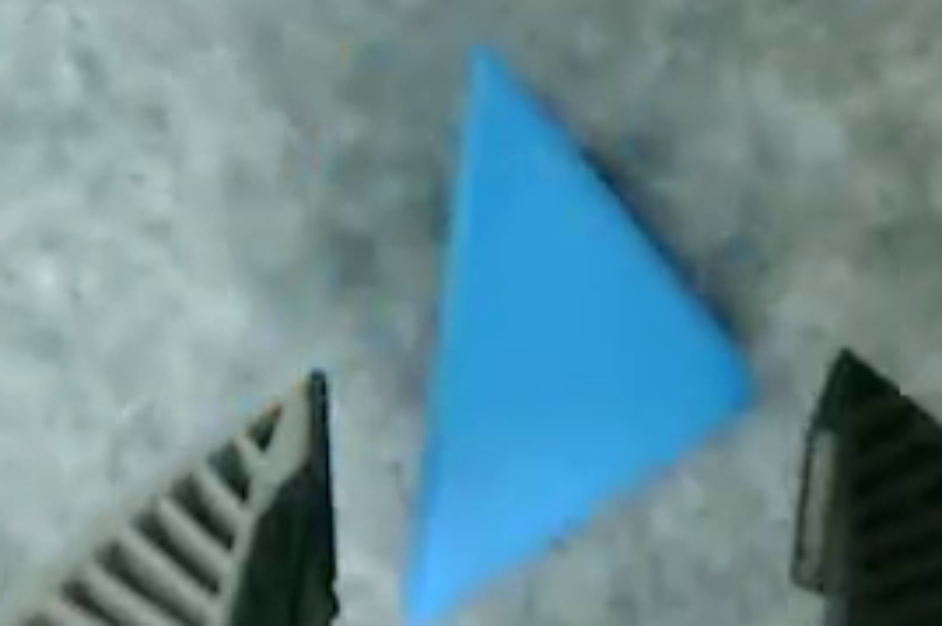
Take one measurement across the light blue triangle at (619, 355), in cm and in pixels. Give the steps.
Actual span ≈ 2.5 cm
Opposite edges: (436, 334), (745, 371)
Span in the image = √((745 - 436)² + (371 - 334)²) = 311 px
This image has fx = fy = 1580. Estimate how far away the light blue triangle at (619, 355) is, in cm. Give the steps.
Depth = focal length × actual span / span in the image = 1580 × 2.5 / 311 = 12.7 cm
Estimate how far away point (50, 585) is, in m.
0.099
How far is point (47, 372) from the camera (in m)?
0.126
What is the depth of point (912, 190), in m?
0.124
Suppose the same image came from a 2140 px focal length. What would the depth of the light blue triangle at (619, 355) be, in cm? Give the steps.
Depth = focal length × actual span / span in the image = 2140 × 2.5 / 311 = 17.2 cm
